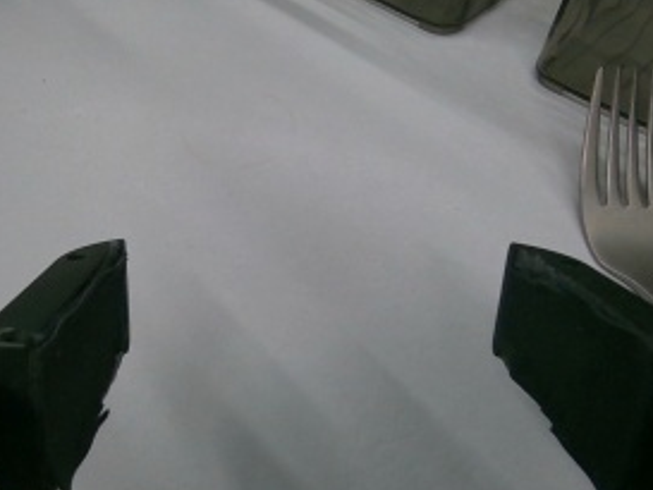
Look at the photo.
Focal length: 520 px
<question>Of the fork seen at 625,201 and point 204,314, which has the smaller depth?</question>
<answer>Point 204,314</answer>
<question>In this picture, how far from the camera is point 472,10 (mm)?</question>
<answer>~212 mm</answer>
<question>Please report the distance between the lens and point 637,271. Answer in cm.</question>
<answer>~15.0 cm</answer>
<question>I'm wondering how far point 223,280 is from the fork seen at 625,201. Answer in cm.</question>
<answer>~12.0 cm</answer>
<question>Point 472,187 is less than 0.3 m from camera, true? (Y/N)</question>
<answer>Y</answer>
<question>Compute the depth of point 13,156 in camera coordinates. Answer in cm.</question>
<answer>~16.7 cm</answer>
